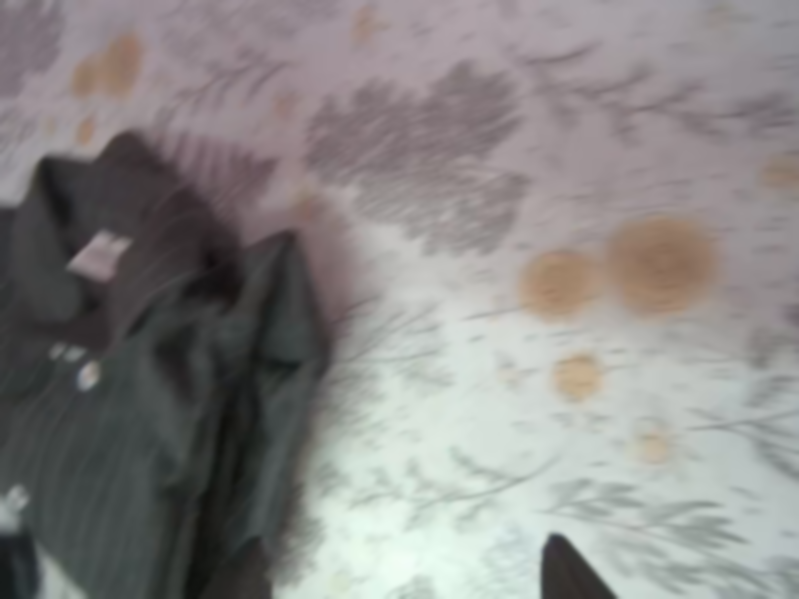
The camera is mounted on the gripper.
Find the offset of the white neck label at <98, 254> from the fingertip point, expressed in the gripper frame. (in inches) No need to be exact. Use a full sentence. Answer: The hand-frame displacement from the fingertips to the white neck label at <98, 254> is 6 inches to the left, 0 inches up and 6 inches forward.
